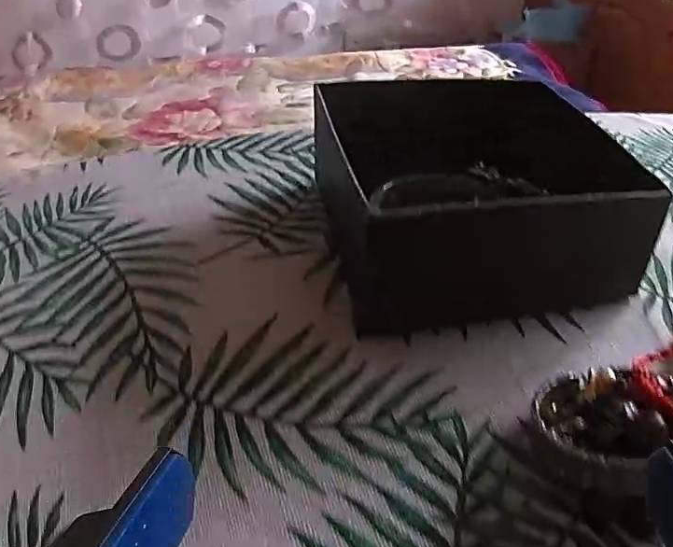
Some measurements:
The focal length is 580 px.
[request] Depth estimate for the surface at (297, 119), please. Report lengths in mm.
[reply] 1079 millimetres or so.
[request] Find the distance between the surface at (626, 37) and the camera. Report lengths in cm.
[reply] 157.4 centimetres from the camera.
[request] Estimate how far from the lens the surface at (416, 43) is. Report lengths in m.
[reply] The depth is 2.082 metres.
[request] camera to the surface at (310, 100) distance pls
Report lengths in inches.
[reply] That's 45.9 inches.
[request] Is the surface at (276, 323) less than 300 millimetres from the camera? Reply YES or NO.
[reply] YES
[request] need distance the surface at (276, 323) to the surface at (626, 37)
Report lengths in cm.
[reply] Roughly 182.6 centimetres in a straight line.
